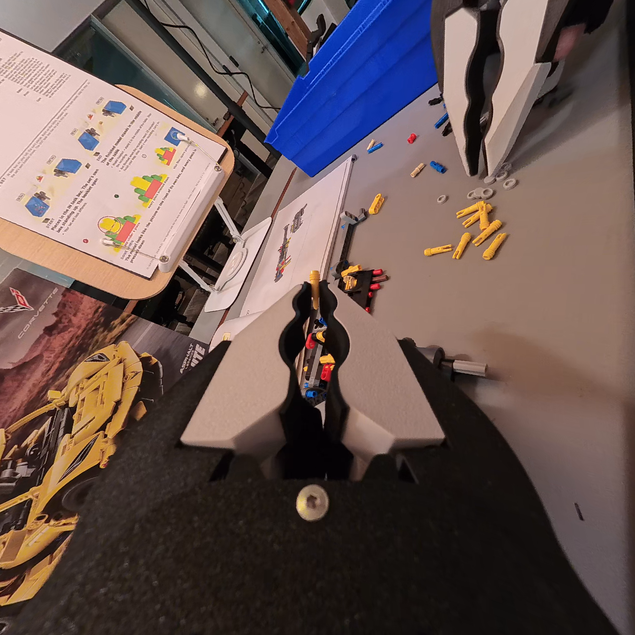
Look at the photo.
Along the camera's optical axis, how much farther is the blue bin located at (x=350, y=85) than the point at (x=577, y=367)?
Just about 23.0 cm.

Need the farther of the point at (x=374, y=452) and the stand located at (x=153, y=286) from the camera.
Probably the stand located at (x=153, y=286).

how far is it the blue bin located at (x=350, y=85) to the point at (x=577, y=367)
Close to 41.3 cm.

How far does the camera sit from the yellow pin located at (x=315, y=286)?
Depth: 13.6 cm.

